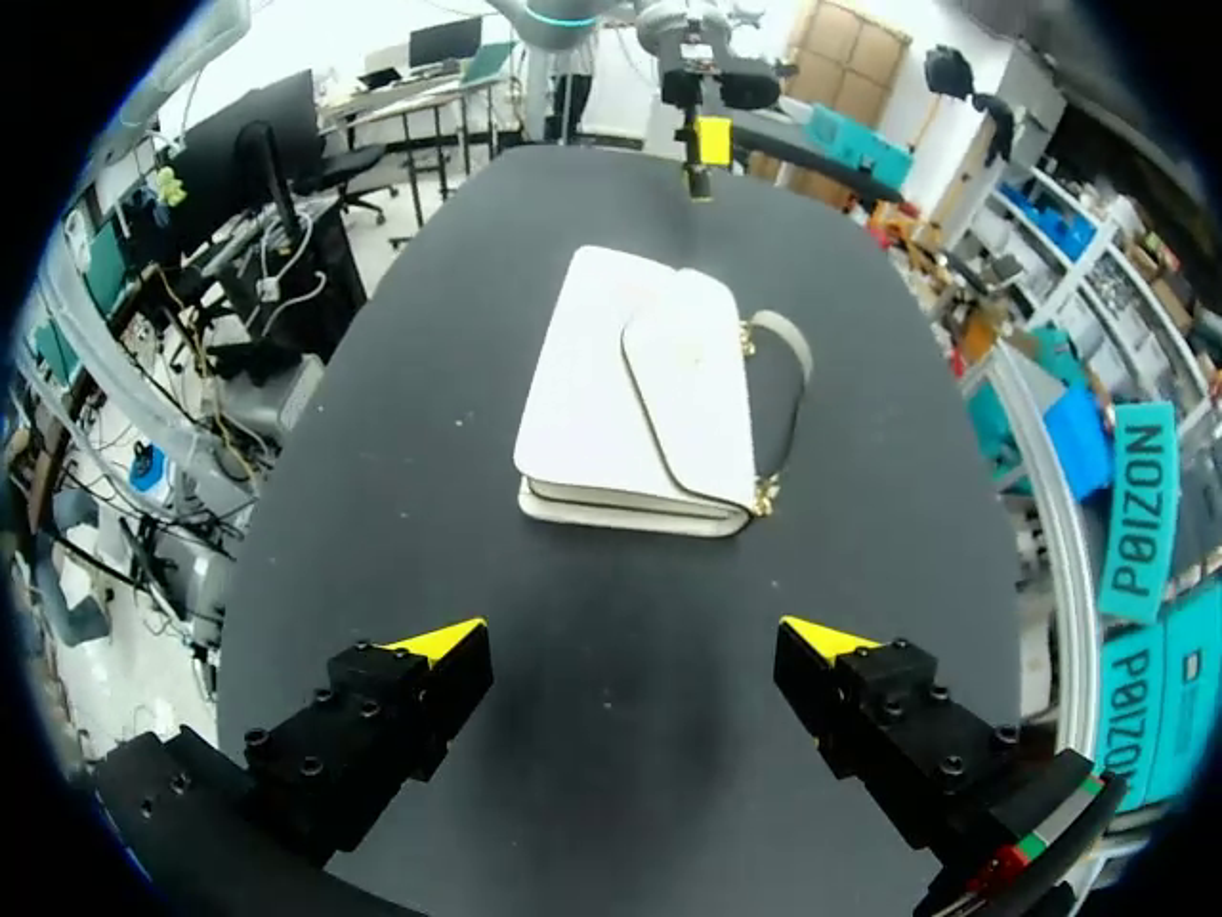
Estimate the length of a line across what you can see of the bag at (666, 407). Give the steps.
True span ≈ 12.8 cm
Opposite edges: (535, 374), (752, 429)
Span in the image = √((752 - 535)² + (429 - 374)²) = 224 px
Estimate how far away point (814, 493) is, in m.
0.279
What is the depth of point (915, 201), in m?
2.162
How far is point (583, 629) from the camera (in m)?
0.214
